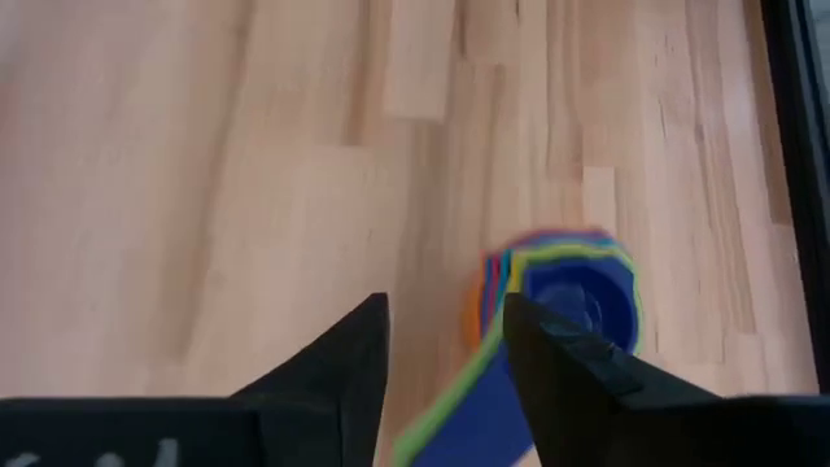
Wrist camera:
In order to align with the measuring cups at (569,299), should the arm translate left or right?
Answer:
right
